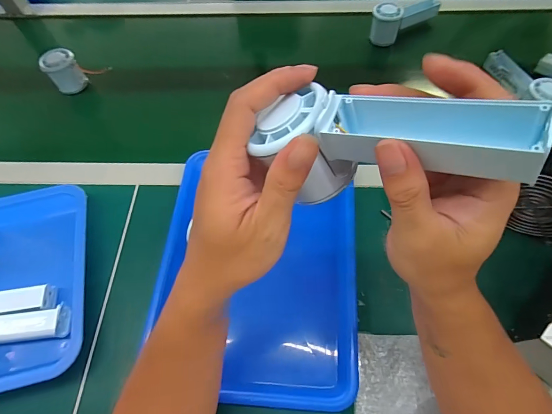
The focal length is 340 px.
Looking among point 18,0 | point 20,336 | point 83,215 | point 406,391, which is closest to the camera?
point 406,391

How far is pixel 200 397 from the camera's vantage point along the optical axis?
0.955 feet

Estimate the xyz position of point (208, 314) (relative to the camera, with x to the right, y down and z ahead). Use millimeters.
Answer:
(-44, 72, 223)

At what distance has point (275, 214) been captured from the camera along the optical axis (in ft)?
0.615

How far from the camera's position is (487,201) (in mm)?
169

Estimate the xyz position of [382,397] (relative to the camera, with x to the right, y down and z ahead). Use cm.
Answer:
(12.1, 21.6, 37.3)

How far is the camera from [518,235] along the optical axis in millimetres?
453

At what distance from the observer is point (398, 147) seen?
5.90 inches

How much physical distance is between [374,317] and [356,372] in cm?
7.8

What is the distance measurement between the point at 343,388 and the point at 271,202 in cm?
28.4

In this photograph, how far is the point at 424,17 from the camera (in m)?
0.657

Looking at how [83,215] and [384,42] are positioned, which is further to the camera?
[384,42]

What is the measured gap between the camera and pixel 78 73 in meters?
0.644

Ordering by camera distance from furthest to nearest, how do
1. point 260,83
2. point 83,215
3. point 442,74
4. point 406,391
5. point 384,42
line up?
1. point 384,42
2. point 83,215
3. point 406,391
4. point 260,83
5. point 442,74

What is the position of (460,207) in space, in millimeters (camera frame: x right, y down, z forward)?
(99, 1, 177)

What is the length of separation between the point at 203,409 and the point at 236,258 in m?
0.188

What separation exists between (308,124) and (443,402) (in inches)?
11.09

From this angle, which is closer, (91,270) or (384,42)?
(91,270)

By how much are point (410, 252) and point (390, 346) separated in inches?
10.46

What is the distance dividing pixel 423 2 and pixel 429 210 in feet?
2.214

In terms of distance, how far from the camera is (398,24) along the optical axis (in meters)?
0.652

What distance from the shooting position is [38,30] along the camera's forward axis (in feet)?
2.812

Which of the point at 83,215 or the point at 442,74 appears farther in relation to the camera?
the point at 83,215
